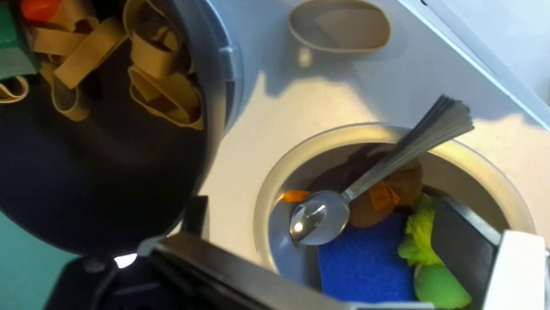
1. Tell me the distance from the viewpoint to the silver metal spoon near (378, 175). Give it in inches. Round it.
That's 10 inches.
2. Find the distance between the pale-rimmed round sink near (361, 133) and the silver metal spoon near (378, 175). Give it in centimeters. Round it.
Roughly 3 centimeters in a straight line.
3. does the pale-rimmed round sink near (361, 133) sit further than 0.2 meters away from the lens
yep
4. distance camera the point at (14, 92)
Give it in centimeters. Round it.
Roughly 23 centimeters from the viewpoint.
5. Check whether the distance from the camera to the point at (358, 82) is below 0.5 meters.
yep
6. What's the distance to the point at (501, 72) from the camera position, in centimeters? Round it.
Around 29 centimeters.
